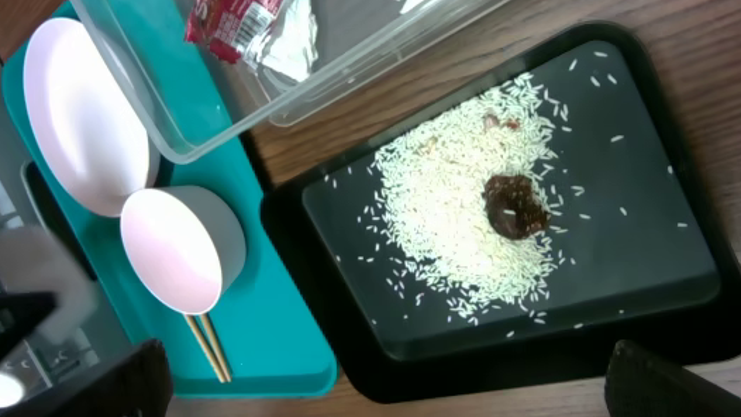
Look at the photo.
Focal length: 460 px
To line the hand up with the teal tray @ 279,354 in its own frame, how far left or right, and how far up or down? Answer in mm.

Left 107 millimetres, down 258 millimetres.

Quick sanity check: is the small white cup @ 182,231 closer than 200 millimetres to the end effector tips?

No.

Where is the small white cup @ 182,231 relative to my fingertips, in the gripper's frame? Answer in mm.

Left 185 millimetres, down 127 millimetres, forward 286 millimetres.

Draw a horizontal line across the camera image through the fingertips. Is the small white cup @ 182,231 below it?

No.

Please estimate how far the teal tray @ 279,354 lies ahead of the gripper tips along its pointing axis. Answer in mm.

274 millimetres.

